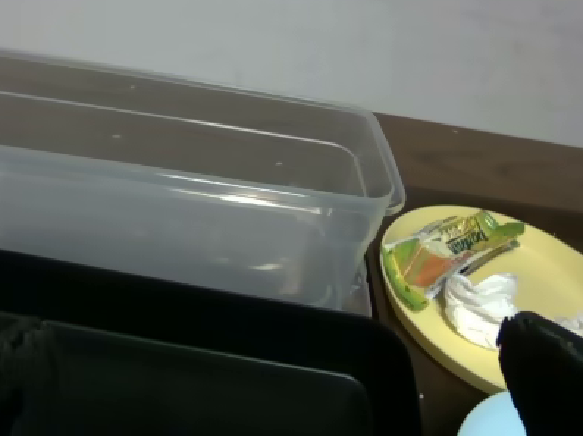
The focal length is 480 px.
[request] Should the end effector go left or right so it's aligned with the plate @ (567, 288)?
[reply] Right
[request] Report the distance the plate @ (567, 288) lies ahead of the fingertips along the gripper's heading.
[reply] 8.8 in
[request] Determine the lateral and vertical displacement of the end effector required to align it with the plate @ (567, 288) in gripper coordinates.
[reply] Right by 9.0 in; down by 6.8 in
